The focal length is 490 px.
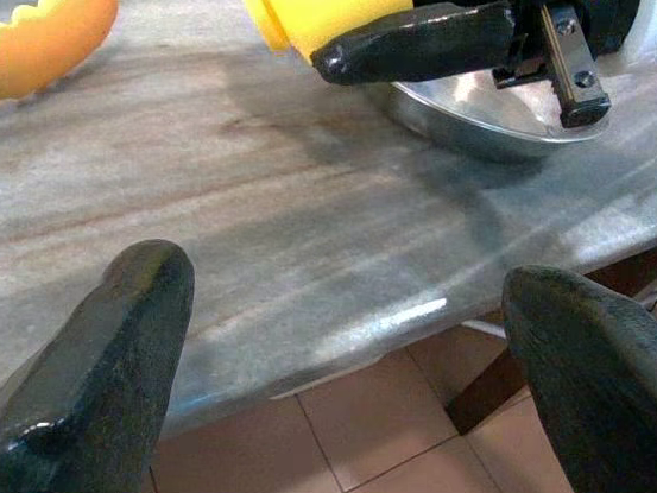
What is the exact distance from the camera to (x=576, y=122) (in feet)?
0.489

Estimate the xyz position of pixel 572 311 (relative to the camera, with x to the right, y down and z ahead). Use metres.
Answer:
(0.039, 0.011, 0.079)

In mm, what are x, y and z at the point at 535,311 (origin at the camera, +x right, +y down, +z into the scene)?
(38, 12, 90)

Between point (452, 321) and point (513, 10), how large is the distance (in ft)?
0.347

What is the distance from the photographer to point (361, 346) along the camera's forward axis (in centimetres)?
15.6

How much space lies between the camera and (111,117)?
19.5cm

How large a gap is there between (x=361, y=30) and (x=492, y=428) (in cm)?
91.9

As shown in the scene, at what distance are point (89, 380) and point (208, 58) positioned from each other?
0.215 m

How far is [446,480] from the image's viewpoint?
84.3cm

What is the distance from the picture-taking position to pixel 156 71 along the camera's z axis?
22.4 centimetres

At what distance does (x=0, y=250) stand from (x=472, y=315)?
15.9 cm

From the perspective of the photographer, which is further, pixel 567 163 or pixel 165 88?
pixel 567 163

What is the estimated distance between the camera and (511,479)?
871 millimetres

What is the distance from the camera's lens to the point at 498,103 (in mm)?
275

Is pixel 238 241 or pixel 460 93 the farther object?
pixel 460 93

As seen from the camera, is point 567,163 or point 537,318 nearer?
point 537,318

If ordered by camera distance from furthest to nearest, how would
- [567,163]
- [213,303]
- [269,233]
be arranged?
[567,163], [269,233], [213,303]

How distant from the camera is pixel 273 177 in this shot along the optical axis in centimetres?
19.5

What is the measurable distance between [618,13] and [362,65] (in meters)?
0.081

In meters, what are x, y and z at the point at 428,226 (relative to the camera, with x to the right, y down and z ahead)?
(0.041, -0.008, 0.199)

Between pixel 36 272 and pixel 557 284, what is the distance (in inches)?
5.48

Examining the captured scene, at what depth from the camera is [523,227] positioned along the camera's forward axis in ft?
0.705

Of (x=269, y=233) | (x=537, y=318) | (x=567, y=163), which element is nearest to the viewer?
(x=537, y=318)
